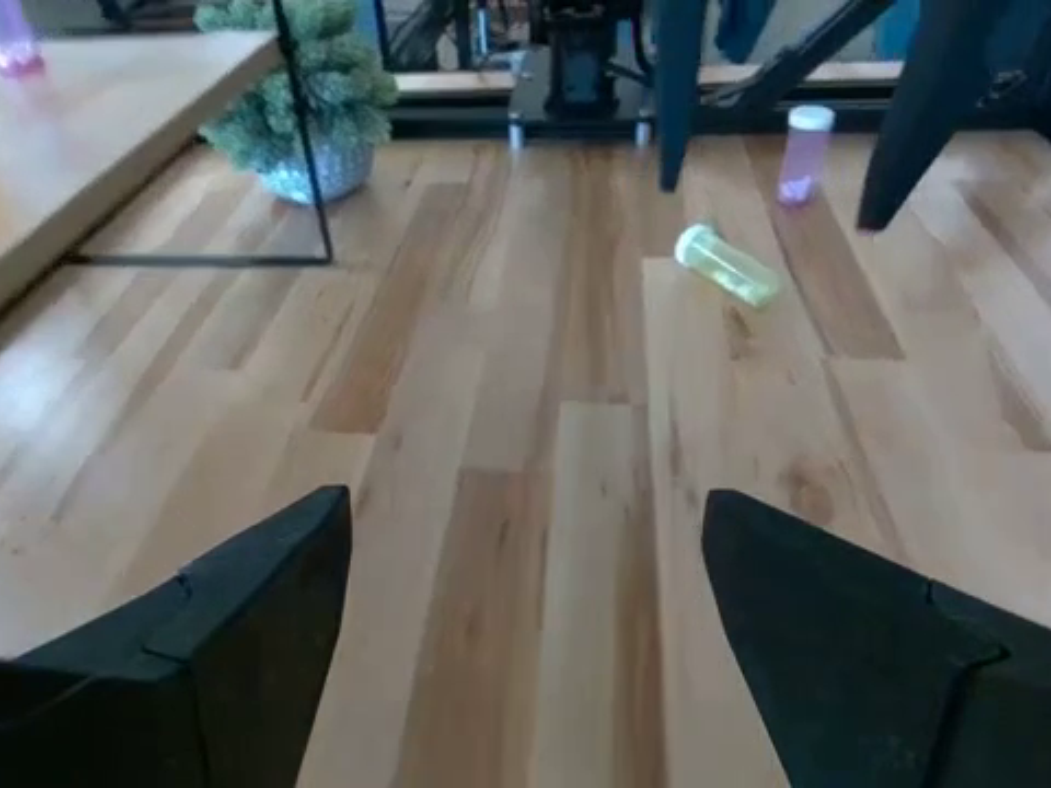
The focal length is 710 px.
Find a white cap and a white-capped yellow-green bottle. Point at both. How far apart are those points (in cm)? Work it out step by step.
White cap: pixel (811, 119), depth ~ 46.1 cm
White-capped yellow-green bottle: pixel (708, 255), depth ~ 42.6 cm
Gap in the image plane ~ 12.5 cm
Depth gap = 46.1 - 42.6 = 3.5 cm
Distance = sqrt(gap in the image plane**2 + depth gap**2) = sqrt(12.5**2 + 3.5**2) = 13.0 cm
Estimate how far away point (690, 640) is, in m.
0.256
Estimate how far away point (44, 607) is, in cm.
28.5
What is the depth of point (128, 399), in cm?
38.6
